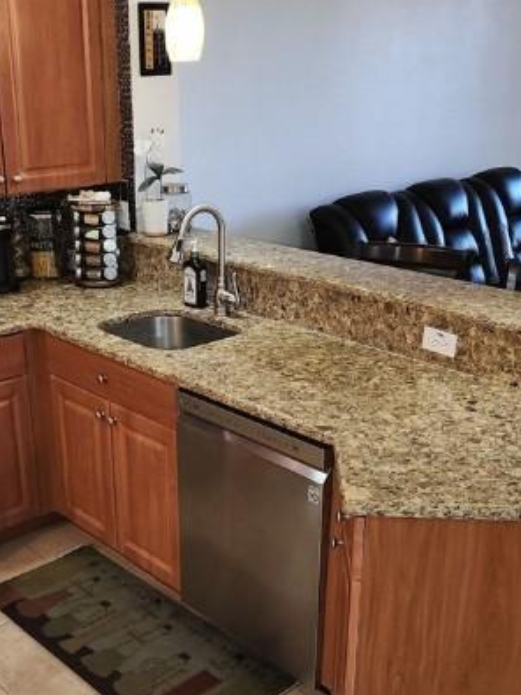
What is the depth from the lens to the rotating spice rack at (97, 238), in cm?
342.8
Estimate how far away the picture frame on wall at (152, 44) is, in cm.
342.1
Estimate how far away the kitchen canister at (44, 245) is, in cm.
356.6
